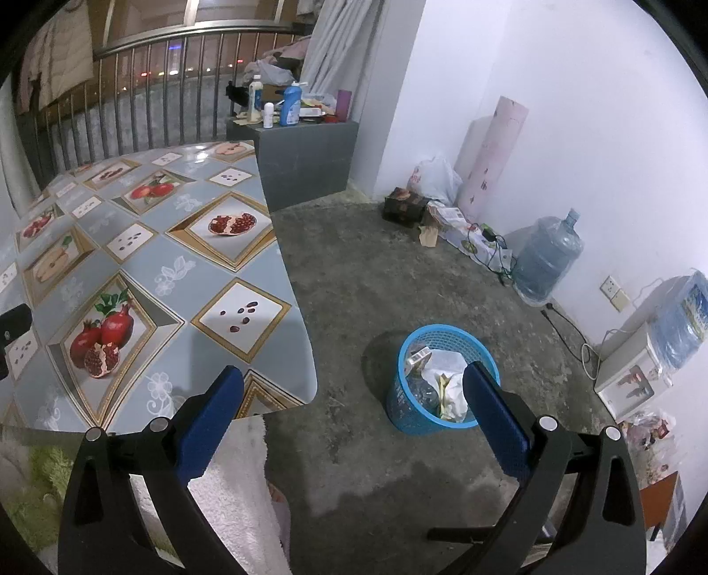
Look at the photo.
<question>Depth estimate for point (536, 309), please.</question>
<answer>1082 mm, roughly.</answer>
<question>What's the range from the camera to point (138, 172)?</question>
<answer>Maybe 387 mm.</answer>
<question>Give me the direct distance from point (536, 309) to point (490, 193).</question>
<answer>It's about 661 mm.</answer>
<question>Camera-to-point (277, 137) range?</question>
<answer>Close to 925 mm.</answer>
<question>If I drew a straight line from point (501, 137) to point (277, 137), how long would it be?</question>
<answer>~1046 mm</answer>
<question>Range to point (301, 273)?</question>
<answer>961 mm, roughly.</answer>
<question>distance camera point (501, 137)</question>
<answer>Roughly 1030 mm.</answer>
